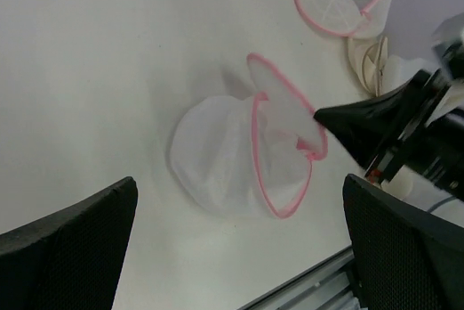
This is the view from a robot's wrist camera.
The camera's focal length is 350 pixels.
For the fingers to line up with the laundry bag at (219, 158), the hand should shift 2.1 centimeters to the left.
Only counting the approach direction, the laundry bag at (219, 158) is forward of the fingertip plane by 14.2 centimeters.
